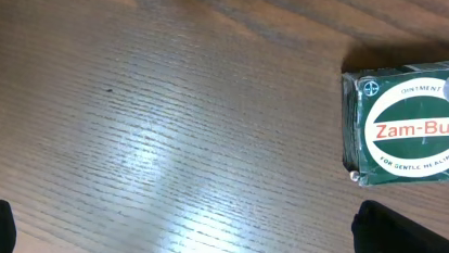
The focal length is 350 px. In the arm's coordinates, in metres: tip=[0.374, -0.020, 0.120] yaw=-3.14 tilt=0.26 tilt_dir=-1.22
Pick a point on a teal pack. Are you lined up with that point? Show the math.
Teal pack: pixel (410, 103)
Going straight down, the gripper lands at: (197, 109)
Error right in the image ~ 0.112 m
Error up in the image ~ 0.014 m
Image right, in the arm's axes = (cos(yaw), sin(yaw)) = (cos(-3.14), sin(-3.14)) = (-1.000, -0.002)
Image up, in the arm's axes = (-sin(yaw), cos(yaw)) = (0.002, -1.000)
Move = error right * image right + error up * image up = 0.112 * (-1.000, -0.002) + 0.014 * (0.002, -1.000) = (-0.112, -0.014) m
Target = tip + move = (0.374, -0.020) + (-0.112, -0.014) = (0.262, -0.034) m
Distance to move = sqrt((-0.112)**2 + (-0.014)**2) = 0.113 m
Lined up (within 0.02 m)? 0.113 >= 0.02, so no
